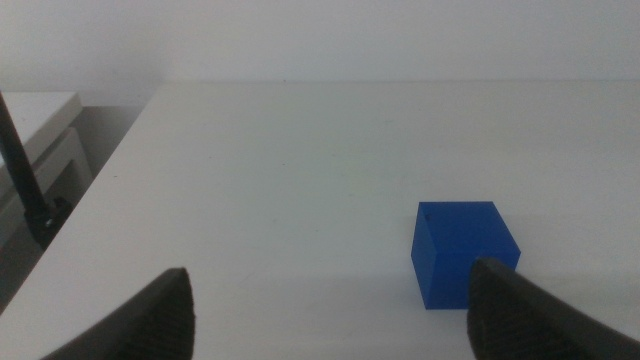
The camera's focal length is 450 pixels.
How far from the tips of my gripper is the blue cube @ (463, 234) in cm? Digits only.
18.0
